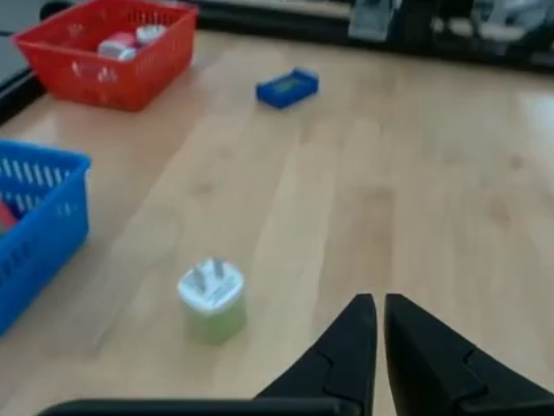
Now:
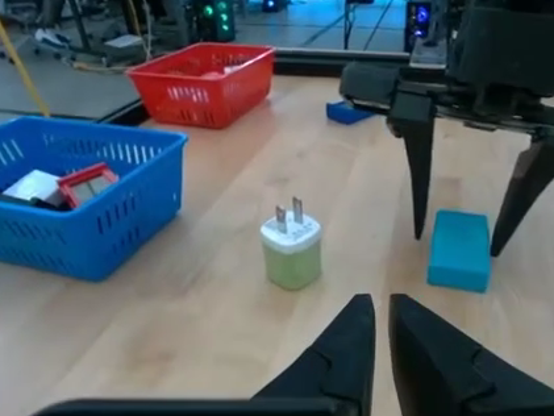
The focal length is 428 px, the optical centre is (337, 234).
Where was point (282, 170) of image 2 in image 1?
[205, 175]
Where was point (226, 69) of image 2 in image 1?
[139, 32]
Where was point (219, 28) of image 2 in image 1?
out of view
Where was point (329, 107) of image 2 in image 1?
[259, 88]
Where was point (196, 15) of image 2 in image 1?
out of view
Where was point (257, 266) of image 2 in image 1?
[178, 311]
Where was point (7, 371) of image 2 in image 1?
out of view
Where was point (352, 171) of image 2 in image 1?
[282, 178]
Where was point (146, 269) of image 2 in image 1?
[52, 318]
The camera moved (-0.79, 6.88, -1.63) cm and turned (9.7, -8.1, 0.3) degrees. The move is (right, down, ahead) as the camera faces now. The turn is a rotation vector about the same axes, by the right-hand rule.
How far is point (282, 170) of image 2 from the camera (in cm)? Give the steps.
In image 1: (205, 175)
Lens distortion: small
With the camera's turn undone = (205, 175) rotated by (-9.7, 8.1, -0.3) degrees = (270, 249)
Parallax in y = 249 − 170 = 79 px
Pixels from centre = 249 − 234 = 15 px
Depth = (focal length × move down − pixels from centre × move ahead) ÷ parallax = (428 × 6.88 − 15 × (-1.63)) ÷ 79 = (2944.64 − (-24.45)) ÷ 79 = 2969.09 ÷ 79 = 37.6 cm
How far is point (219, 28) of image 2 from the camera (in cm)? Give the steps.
In image 1: out of view, so can't triangulate
Depth ≈ 419.9 cm
